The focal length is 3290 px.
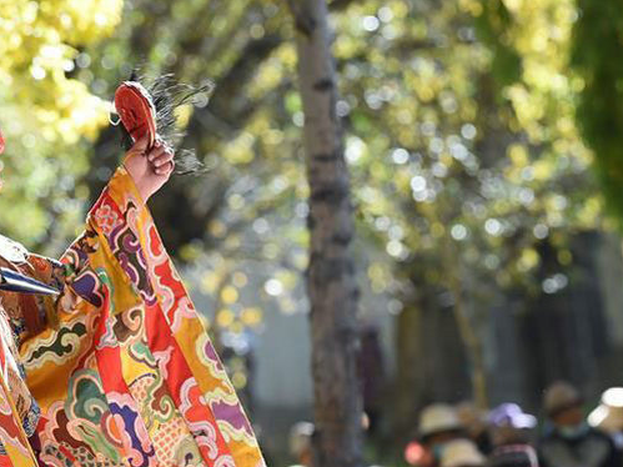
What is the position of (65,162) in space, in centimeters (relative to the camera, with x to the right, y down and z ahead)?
(-198, -57, 2644)

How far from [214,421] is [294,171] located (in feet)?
62.7

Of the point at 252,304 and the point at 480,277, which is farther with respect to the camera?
the point at 252,304

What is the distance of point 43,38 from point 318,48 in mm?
1522

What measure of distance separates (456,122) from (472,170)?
0.50 metres

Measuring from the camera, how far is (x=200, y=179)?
2828cm

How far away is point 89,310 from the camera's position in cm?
978

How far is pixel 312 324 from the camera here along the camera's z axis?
15.0 metres

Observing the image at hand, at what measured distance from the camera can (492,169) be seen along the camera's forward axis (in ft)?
98.1

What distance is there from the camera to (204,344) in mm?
9910

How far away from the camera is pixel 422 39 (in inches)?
1116

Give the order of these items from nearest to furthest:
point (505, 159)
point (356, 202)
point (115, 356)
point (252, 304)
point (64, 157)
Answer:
point (115, 356)
point (356, 202)
point (64, 157)
point (505, 159)
point (252, 304)

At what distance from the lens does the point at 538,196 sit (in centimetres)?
2905

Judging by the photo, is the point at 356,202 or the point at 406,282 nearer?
the point at 356,202

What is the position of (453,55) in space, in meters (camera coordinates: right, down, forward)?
(1.22, -1.53, 28.32)

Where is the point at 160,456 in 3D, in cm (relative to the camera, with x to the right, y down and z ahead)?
(-45, 66, 979)

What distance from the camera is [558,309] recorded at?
44.4m

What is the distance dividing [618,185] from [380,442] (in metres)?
21.8

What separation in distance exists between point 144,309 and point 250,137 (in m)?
20.3

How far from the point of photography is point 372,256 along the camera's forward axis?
36885 mm

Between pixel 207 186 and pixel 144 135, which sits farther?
pixel 207 186

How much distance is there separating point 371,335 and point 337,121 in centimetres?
2472

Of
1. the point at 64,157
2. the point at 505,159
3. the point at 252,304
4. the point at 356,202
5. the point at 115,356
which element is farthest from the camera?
the point at 252,304
